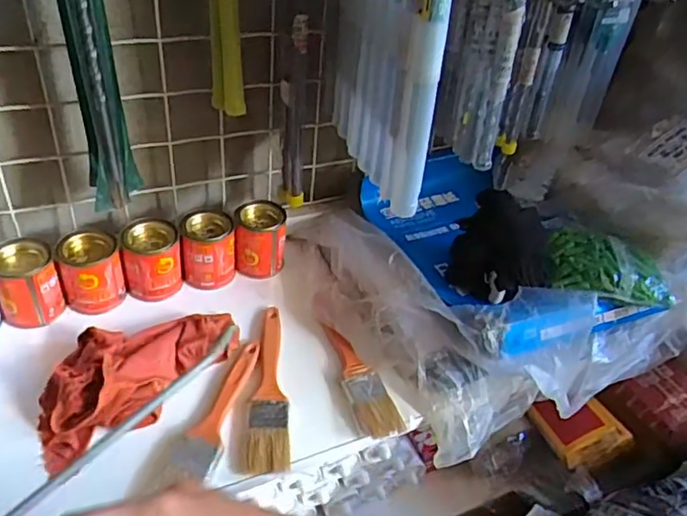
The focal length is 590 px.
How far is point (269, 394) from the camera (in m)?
0.53
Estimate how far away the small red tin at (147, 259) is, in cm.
59.3
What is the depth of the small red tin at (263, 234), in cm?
63.6
